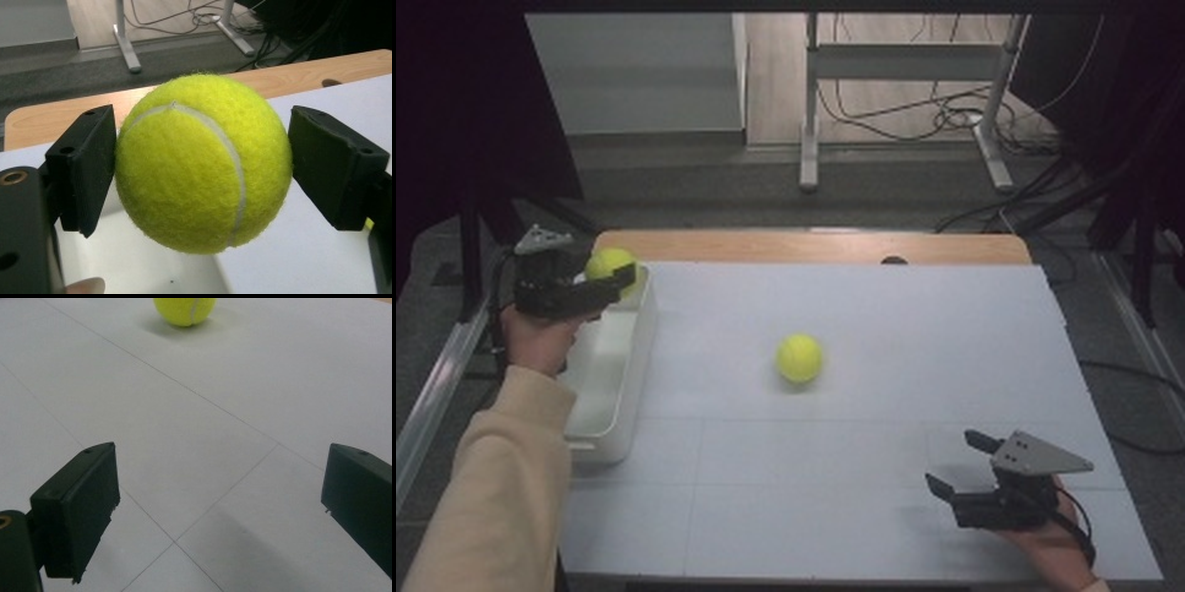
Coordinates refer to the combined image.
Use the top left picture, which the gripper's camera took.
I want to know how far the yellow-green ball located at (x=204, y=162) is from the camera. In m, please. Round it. 0.08 metres
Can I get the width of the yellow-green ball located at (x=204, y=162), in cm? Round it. 7 centimetres
